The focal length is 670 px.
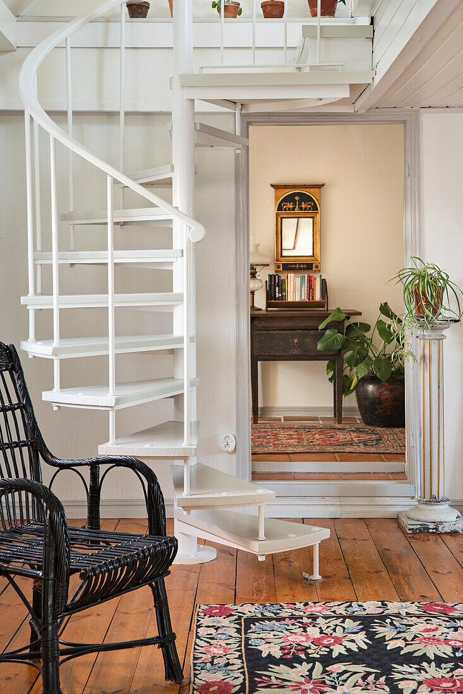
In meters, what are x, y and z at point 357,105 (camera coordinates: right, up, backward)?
(0.73, 1.40, -3.90)

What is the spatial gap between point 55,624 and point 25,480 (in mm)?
424

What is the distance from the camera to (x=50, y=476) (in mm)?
4168

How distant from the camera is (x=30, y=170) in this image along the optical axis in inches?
120

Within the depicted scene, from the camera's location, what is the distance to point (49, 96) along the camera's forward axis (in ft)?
13.3

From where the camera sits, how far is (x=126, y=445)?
2.87 meters

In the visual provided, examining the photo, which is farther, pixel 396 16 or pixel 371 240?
pixel 371 240

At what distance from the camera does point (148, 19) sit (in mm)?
3980

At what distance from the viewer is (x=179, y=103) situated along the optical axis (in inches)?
136

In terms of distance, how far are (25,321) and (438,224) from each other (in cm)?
259

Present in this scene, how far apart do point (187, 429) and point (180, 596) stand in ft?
2.64

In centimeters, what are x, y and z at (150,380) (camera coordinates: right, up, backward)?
(-40, -17, -336)

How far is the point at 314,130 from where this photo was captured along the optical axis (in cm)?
663

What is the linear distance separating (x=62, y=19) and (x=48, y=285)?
1.59 m

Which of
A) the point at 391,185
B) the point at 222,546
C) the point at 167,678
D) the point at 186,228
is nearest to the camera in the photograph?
the point at 167,678

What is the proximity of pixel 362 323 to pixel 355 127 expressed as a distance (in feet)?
6.24

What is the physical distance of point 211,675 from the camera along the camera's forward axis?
2.33m

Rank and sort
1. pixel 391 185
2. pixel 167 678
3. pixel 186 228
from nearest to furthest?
pixel 167 678 → pixel 186 228 → pixel 391 185

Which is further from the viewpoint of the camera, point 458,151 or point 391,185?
point 391,185

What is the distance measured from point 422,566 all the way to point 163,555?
172 centimetres

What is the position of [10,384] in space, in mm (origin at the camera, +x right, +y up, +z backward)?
(-1364, -232, -4145)

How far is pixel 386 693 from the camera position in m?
2.20

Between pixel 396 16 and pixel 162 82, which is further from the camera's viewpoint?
pixel 162 82
